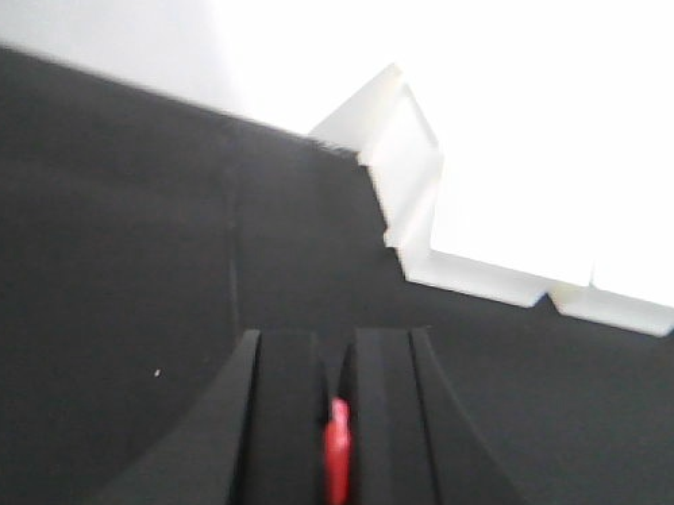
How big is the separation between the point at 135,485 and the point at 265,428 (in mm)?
20

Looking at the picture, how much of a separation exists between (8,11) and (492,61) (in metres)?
0.454

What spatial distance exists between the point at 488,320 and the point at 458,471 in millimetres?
501

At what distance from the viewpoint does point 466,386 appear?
492 millimetres

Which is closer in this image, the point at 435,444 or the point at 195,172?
the point at 435,444

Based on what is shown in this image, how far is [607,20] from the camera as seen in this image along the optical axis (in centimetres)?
66.3

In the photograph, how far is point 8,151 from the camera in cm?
48.0

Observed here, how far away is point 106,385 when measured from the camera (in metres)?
0.370

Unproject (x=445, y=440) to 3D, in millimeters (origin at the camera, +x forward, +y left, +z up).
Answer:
(87, -14, -24)

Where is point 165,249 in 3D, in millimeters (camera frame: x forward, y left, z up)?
(471, 121, 3)

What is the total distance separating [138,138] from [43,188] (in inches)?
4.51

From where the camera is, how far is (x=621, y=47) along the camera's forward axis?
0.687 m

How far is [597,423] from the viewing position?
0.523 meters

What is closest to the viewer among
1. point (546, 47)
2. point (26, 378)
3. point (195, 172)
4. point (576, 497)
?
point (26, 378)

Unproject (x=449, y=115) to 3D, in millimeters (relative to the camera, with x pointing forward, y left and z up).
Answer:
(679, -115, 141)

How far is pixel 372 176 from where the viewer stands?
2.192 feet

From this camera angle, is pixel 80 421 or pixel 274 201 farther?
pixel 274 201

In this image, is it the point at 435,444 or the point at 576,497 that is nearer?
the point at 435,444

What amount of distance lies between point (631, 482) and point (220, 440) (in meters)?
0.480

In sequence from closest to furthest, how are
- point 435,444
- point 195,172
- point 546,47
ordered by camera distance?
1. point 435,444
2. point 195,172
3. point 546,47

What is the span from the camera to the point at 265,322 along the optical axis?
45.7 cm

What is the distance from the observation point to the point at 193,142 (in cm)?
59.2

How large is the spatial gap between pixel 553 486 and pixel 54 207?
0.381 meters
